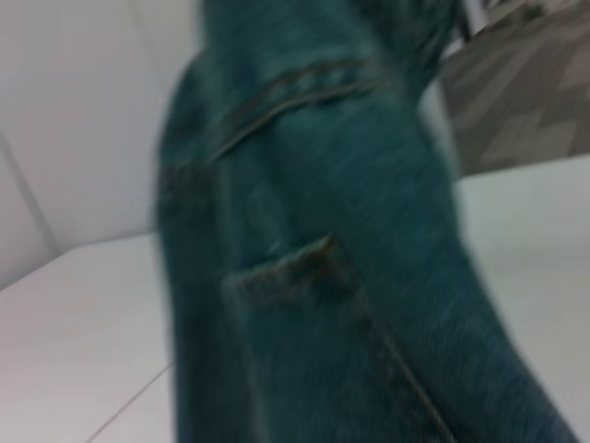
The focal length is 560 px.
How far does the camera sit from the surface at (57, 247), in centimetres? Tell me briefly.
The surface at (57, 247) lies at roughly 109.6 centimeters from the camera.
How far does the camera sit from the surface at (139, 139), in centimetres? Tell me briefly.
The surface at (139, 139) lies at roughly 89.0 centimeters from the camera.
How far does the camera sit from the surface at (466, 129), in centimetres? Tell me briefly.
The surface at (466, 129) lies at roughly 358.3 centimeters from the camera.
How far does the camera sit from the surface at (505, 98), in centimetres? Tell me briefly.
The surface at (505, 98) lies at roughly 388.8 centimeters from the camera.
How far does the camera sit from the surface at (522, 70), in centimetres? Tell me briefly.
The surface at (522, 70) lies at roughly 444.3 centimeters from the camera.
